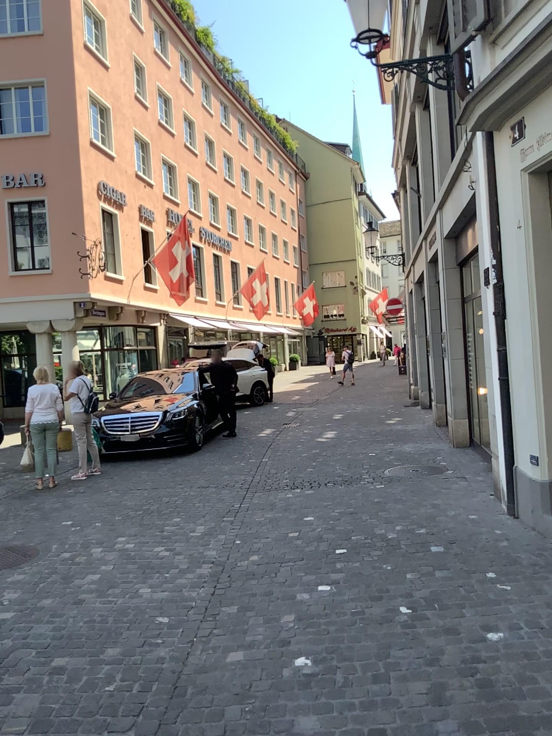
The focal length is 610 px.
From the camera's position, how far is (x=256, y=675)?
298 cm

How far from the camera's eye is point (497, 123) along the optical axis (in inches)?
191

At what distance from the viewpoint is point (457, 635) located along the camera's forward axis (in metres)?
3.17

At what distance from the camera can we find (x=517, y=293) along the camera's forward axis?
4676 mm

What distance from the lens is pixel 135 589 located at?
13.7 ft

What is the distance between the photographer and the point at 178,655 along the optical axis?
127 inches

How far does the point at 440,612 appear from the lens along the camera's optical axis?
136 inches

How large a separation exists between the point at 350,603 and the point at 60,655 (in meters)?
1.66

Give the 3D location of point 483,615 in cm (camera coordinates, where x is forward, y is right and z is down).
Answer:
(337, 113, 137)

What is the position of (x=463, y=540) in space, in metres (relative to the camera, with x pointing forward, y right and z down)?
(4.63, 1.41, 1.32)

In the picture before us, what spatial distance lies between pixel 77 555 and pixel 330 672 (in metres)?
2.73

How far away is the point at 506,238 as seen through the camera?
488 centimetres

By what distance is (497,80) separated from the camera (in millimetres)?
4449

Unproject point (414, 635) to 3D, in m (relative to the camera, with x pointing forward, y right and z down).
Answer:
(3.21, 0.72, 1.42)
